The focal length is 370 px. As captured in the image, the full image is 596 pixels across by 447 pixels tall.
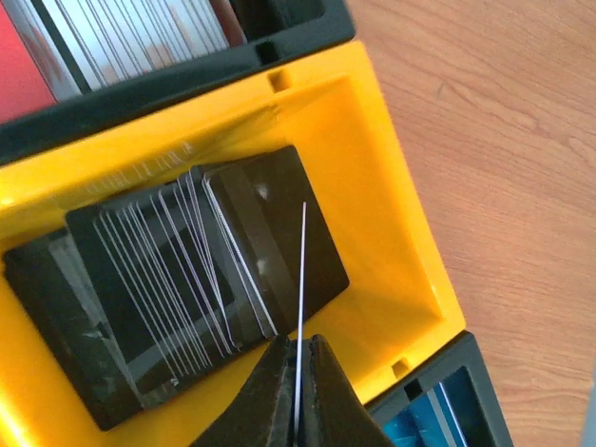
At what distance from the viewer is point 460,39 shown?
24.0 cm

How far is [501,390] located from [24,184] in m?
0.304

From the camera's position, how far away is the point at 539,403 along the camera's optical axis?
278 millimetres

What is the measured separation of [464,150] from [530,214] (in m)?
0.076

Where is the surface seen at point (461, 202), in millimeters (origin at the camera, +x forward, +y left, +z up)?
(245, -108, 14)

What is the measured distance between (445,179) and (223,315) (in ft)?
0.532

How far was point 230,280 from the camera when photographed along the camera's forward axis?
0.176 metres

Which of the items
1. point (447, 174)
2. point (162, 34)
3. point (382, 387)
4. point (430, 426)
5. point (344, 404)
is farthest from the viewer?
point (447, 174)

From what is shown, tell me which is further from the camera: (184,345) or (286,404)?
(184,345)

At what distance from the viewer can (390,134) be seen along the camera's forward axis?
134mm

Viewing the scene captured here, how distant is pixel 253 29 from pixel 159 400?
180 mm

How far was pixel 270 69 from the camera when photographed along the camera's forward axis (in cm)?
11.8

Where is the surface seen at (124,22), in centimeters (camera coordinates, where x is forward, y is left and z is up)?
(15.7, 7.4, 8.6)

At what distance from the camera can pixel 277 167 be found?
188 mm

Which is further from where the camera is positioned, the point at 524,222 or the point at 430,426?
the point at 524,222

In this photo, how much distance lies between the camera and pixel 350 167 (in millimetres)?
156

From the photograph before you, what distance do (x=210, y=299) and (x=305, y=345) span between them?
3.90 inches

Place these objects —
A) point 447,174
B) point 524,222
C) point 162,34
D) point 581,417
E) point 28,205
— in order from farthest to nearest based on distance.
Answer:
point 581,417 > point 524,222 > point 447,174 > point 162,34 > point 28,205

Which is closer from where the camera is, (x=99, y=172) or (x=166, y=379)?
(x=99, y=172)

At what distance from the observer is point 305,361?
77 mm

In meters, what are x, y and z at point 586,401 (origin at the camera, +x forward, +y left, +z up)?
(0.296, -0.232, -0.143)

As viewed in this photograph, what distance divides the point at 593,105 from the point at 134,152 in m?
0.339

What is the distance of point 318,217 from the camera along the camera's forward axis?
0.660 feet
